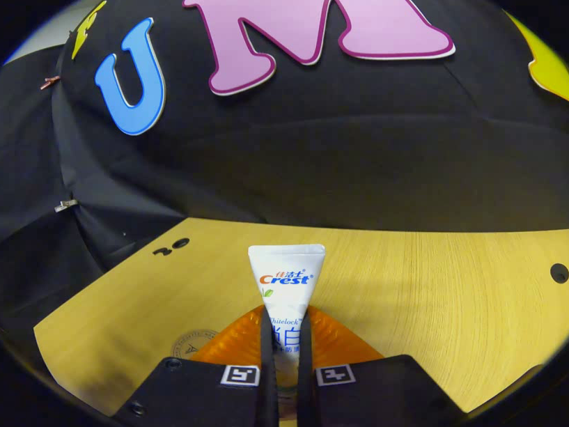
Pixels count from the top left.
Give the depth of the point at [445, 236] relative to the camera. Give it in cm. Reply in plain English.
I'd estimate 31.7 cm.
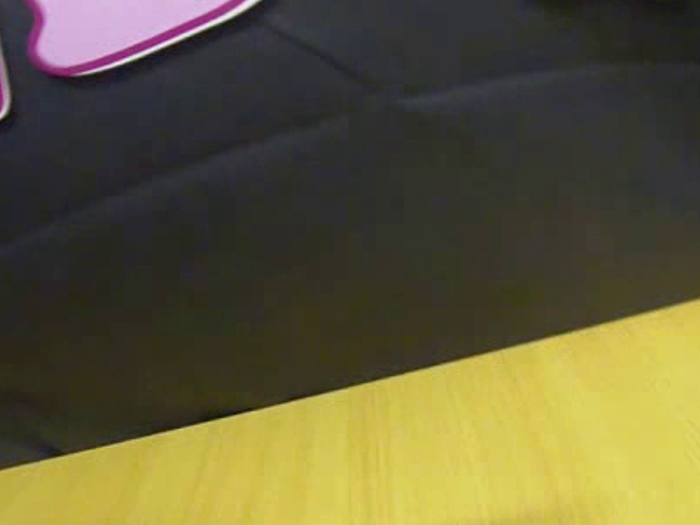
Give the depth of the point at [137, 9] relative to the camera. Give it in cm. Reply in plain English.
I'd estimate 30.1 cm.
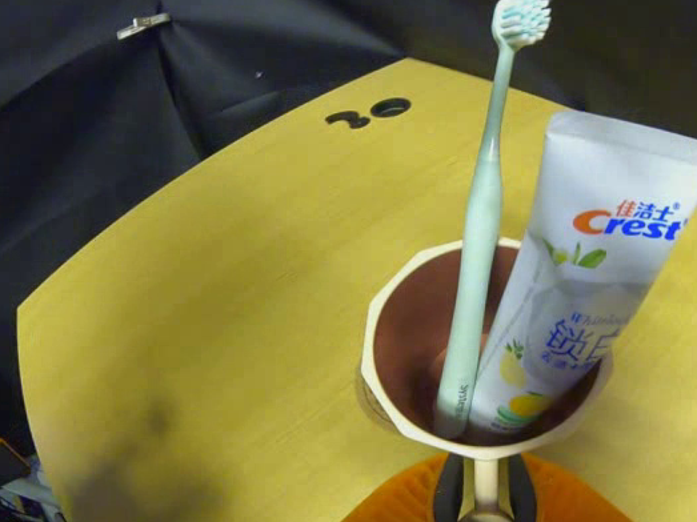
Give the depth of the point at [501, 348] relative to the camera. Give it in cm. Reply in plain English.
I'd estimate 10.4 cm.
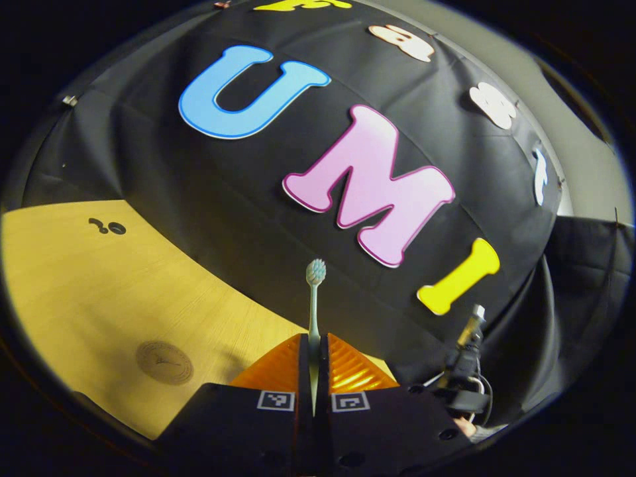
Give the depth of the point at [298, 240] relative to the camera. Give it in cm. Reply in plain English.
I'd estimate 50.4 cm.
